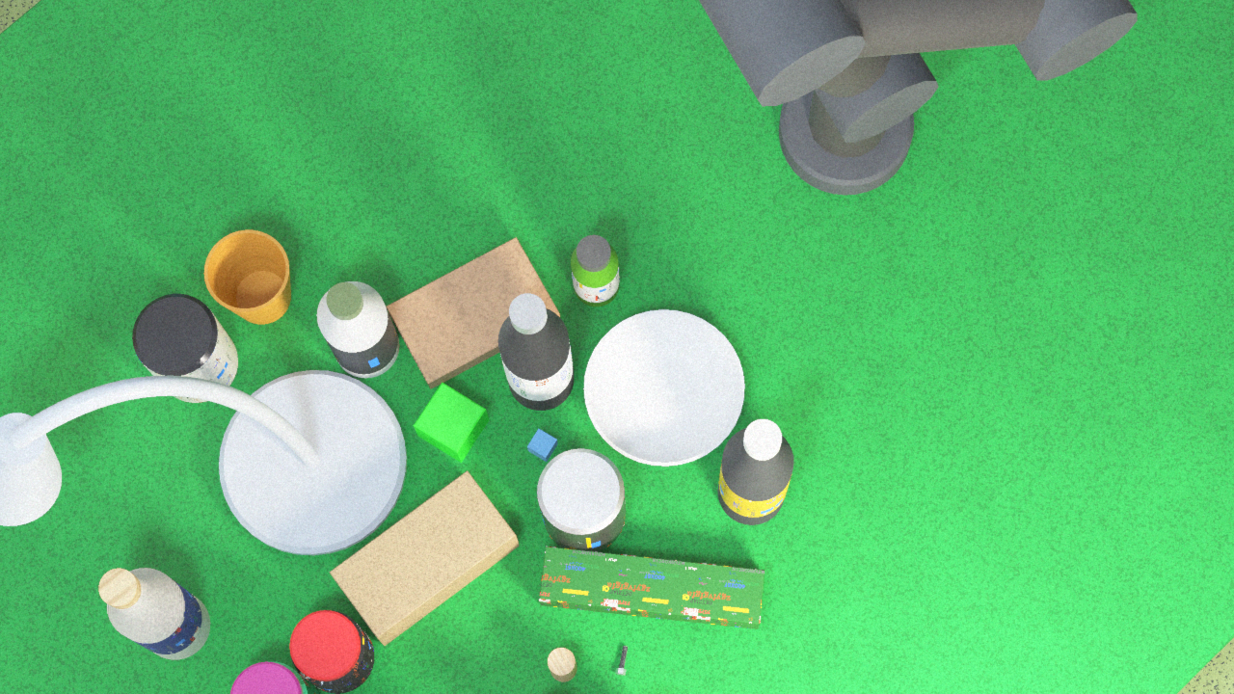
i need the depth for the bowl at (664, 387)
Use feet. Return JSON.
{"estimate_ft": 7}
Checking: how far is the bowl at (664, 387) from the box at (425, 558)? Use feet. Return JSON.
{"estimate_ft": 1}
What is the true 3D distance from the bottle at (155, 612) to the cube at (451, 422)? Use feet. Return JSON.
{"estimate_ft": 1}
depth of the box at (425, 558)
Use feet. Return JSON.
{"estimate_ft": 7}
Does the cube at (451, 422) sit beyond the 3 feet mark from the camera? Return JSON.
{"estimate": true}
